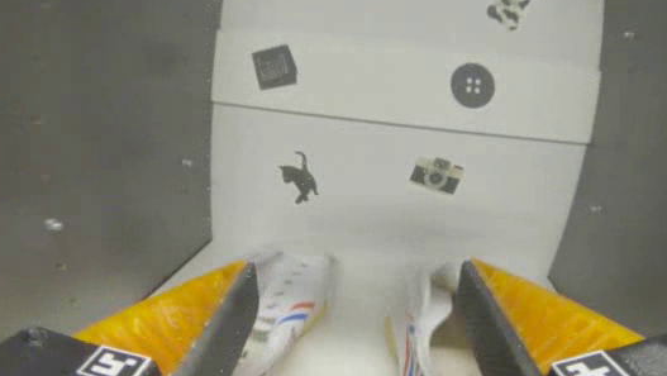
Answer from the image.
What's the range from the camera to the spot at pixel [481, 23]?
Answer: About 30.2 cm.
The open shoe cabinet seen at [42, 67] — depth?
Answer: The camera is 16.1 cm from the open shoe cabinet seen at [42, 67].
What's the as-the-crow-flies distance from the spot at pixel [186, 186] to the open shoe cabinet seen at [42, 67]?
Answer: They're about 19.5 cm apart.
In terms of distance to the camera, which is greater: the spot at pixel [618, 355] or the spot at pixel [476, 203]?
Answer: The spot at pixel [476, 203].
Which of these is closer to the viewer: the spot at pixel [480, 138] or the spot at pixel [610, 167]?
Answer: The spot at pixel [610, 167].
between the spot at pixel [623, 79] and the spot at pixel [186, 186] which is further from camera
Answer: The spot at pixel [186, 186] lies farther out.
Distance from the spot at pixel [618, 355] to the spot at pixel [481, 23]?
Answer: That's roughly 31.0 cm.
